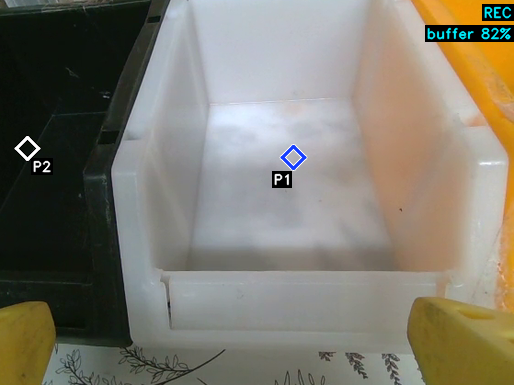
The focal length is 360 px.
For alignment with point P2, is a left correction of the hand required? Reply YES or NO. YES
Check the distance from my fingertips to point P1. approx. 140 mm
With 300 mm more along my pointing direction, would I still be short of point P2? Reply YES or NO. NO
